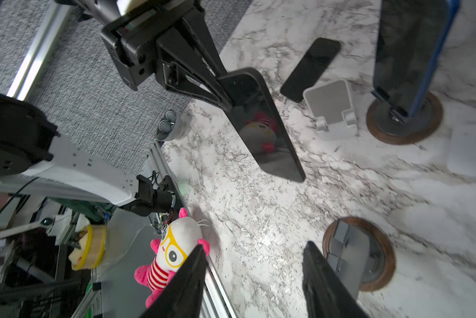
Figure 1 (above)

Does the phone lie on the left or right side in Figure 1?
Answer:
right
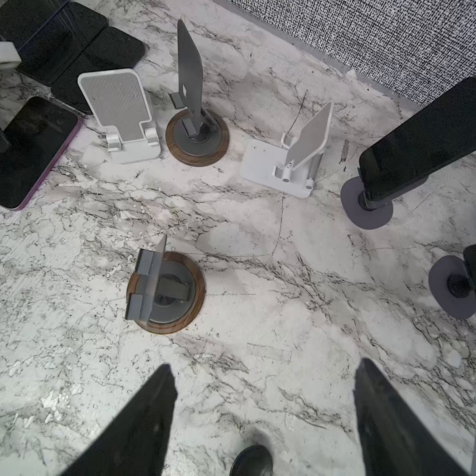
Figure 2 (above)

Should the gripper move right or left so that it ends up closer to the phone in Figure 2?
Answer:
left
